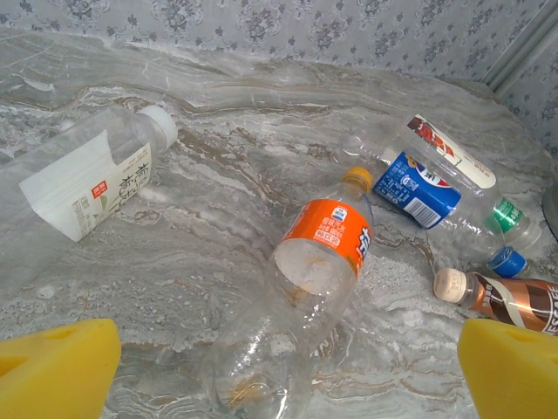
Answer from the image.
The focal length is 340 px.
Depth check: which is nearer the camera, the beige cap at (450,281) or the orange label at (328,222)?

The orange label.

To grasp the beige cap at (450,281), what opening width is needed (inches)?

1.1 inches.

